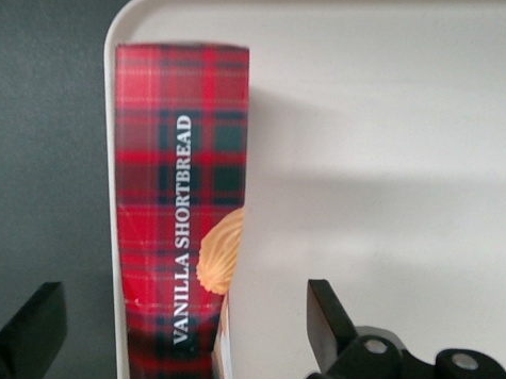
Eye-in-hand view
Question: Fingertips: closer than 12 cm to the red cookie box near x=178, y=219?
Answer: yes

